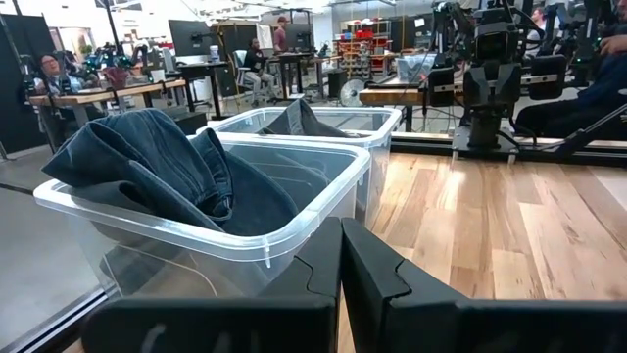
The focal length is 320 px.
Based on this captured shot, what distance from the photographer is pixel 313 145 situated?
1.090 ft

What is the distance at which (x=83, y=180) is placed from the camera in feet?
0.757

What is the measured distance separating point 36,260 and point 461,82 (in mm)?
2617

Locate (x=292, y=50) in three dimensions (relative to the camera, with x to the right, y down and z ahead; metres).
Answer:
(-0.335, -1.841, 4.517)

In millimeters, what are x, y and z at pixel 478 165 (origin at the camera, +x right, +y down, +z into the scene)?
(336, -30, 653)

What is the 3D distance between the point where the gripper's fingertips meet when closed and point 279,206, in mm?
224

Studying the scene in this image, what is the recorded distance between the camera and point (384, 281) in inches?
2.54

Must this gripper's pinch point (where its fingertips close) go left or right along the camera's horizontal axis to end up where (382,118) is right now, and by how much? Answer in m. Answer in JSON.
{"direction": "right", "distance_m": 0.091}

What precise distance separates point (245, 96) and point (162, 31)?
131.3cm

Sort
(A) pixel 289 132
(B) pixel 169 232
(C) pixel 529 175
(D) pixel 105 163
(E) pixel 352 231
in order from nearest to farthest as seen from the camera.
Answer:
(E) pixel 352 231 < (B) pixel 169 232 < (D) pixel 105 163 < (A) pixel 289 132 < (C) pixel 529 175

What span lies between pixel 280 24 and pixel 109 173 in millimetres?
4768

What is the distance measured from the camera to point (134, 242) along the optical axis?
234 mm

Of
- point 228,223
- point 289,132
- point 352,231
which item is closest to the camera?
point 352,231

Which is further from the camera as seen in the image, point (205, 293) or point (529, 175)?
point (529, 175)

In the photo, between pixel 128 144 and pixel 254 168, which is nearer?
pixel 128 144

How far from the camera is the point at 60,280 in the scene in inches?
71.12

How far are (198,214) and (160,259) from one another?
47 mm

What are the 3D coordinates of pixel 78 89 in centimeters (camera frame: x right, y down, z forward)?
(-232.6, -88.2, 307.9)

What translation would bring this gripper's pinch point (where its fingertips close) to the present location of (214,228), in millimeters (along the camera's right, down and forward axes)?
(-81, 15, 111)

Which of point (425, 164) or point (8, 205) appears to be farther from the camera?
point (8, 205)

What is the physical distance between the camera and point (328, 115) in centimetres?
52.4

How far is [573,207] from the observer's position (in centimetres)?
47.2

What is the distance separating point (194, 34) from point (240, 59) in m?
0.643

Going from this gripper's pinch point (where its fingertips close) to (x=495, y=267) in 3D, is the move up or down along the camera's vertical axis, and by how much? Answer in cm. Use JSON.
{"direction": "down", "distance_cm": 8.2}

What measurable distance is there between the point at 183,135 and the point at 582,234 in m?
0.496

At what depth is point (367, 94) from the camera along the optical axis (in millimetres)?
1718

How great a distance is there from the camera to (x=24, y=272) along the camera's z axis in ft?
6.282
